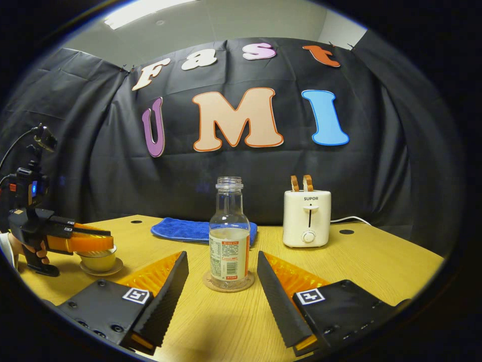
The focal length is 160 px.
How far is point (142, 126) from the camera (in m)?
0.801
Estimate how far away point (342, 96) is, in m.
0.471
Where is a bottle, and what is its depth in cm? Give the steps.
Pixel: (229, 234)
Edges: (209, 232), (249, 233)
Size in the image = sqrt((249 - 209)**2 + (233 - 232)**2) = 40 px
True size ~ 5.5 cm
Distance = focal length * true size / size in the image = 160 * 5.5 / 40 = 22.0 cm
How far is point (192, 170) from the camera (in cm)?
70.6
